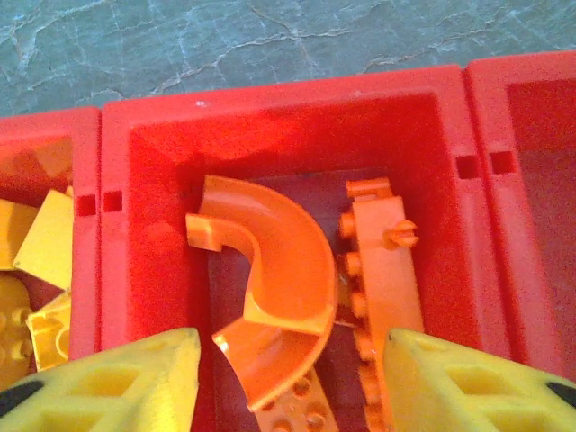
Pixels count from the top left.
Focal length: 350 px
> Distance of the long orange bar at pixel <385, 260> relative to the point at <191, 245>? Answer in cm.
8.3 cm
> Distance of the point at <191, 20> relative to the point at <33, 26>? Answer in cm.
10.1 cm
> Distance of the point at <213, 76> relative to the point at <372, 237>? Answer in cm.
13.5 cm
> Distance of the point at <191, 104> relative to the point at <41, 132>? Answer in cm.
5.3 cm
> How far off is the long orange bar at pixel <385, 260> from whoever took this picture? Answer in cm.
13.2 cm
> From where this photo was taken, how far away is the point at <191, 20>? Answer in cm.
21.0 cm
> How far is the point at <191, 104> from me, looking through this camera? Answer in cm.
11.5 cm
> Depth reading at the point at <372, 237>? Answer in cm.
13.4 cm
